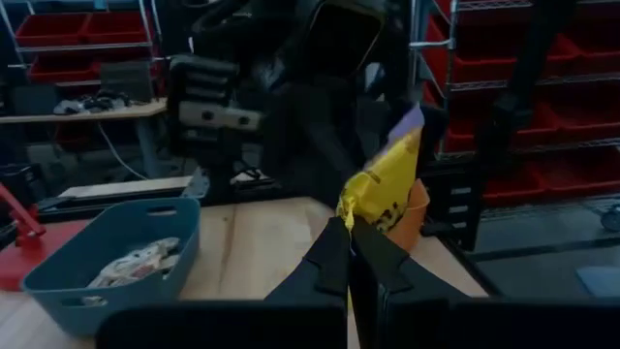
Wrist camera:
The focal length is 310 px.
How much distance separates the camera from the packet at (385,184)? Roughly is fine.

0.11 metres

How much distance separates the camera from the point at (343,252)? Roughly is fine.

0.08 metres

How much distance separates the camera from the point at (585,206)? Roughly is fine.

1.97 metres

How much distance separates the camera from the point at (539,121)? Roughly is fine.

1.56 metres

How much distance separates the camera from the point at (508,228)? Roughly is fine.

1.82 metres

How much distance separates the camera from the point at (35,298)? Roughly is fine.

0.32 metres

